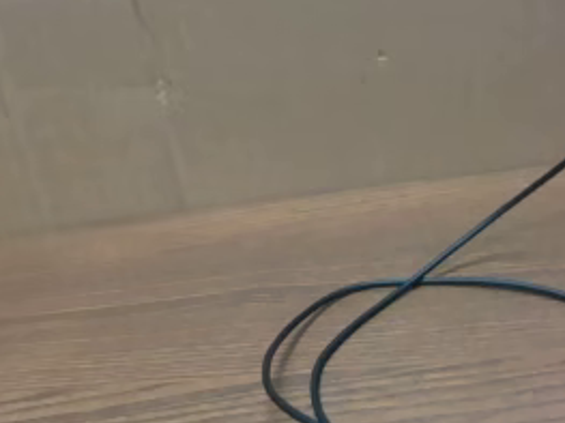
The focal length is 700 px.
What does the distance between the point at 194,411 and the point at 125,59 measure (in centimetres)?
33.6

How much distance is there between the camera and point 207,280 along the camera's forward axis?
0.530 metres

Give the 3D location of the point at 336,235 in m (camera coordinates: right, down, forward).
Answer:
(0.041, 0.019, 0.560)

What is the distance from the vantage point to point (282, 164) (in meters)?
0.630

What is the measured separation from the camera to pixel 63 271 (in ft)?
1.913

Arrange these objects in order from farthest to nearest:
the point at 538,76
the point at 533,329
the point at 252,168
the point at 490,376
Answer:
the point at 252,168, the point at 538,76, the point at 533,329, the point at 490,376

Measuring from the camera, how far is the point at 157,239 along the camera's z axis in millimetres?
609

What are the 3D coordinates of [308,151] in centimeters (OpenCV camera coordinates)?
(2.1, -5.3, 62.3)

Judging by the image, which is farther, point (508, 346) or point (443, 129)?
point (443, 129)

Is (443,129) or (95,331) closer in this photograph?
(95,331)

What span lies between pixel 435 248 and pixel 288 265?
0.107m

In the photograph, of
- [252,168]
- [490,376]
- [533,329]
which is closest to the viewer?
[490,376]

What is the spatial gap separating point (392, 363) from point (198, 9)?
1.112 ft

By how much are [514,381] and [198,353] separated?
18.8cm

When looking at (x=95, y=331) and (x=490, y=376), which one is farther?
(x=95, y=331)

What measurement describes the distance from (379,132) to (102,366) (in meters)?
0.309

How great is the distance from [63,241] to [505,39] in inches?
16.60

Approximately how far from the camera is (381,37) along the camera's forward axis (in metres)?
0.580

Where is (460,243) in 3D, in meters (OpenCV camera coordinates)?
(0.126, 0.023, 0.511)

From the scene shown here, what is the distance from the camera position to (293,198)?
0.641m

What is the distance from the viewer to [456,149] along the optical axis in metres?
0.612

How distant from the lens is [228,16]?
58.2 centimetres

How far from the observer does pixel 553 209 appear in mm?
538
